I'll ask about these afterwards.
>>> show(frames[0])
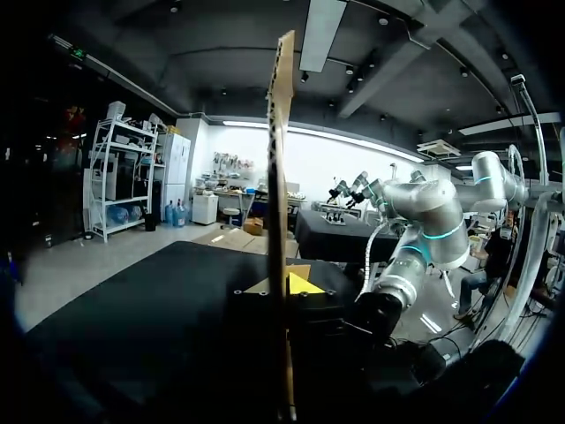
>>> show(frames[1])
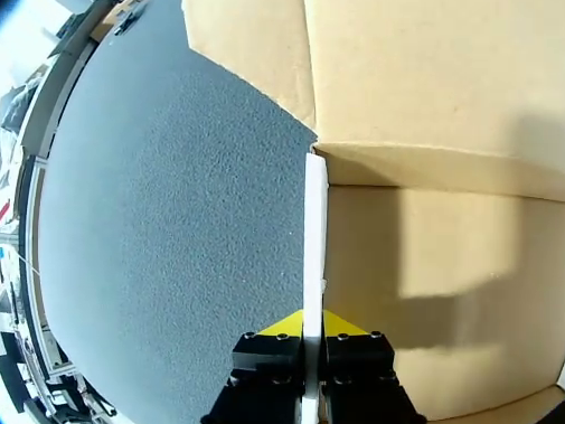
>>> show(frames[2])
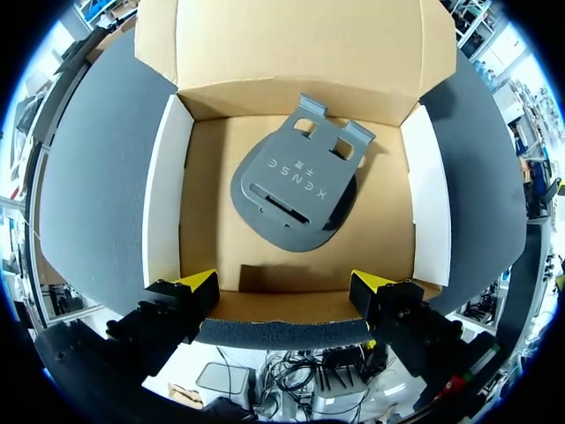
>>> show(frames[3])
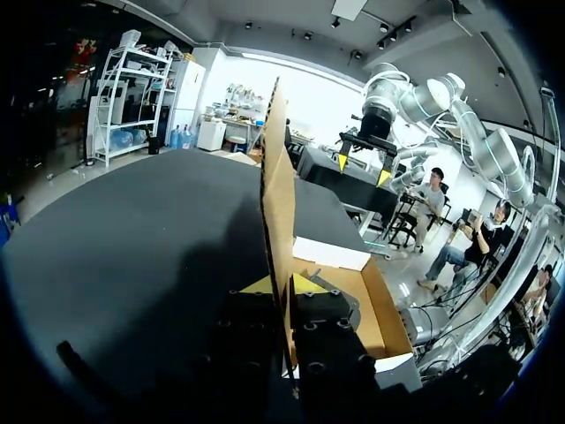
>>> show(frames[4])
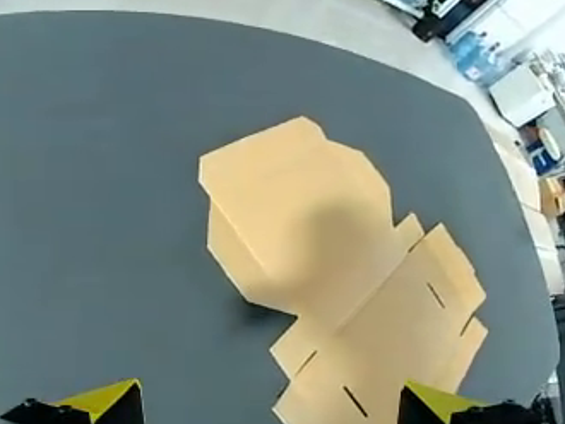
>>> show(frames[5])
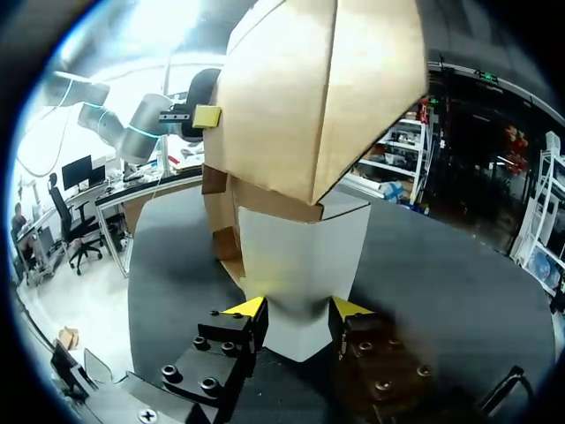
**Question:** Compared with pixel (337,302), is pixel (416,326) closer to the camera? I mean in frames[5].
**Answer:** No

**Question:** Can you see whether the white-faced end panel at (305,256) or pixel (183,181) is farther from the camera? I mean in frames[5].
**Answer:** pixel (183,181)

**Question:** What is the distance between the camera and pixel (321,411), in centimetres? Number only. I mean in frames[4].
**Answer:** 29

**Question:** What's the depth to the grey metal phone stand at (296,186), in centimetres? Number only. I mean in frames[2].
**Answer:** 10

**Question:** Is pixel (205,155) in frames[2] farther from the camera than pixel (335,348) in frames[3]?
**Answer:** Yes

